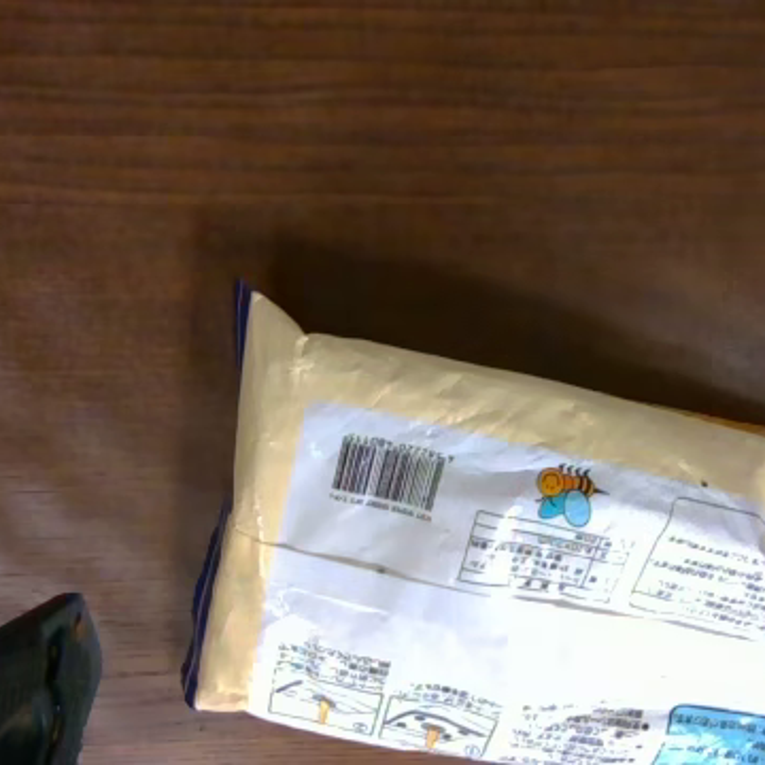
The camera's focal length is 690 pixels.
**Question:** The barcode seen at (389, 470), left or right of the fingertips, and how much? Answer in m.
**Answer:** That's 0.012 meters left.

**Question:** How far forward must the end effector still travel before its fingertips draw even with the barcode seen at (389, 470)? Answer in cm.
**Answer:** About 6.8 centimeters along the axis.

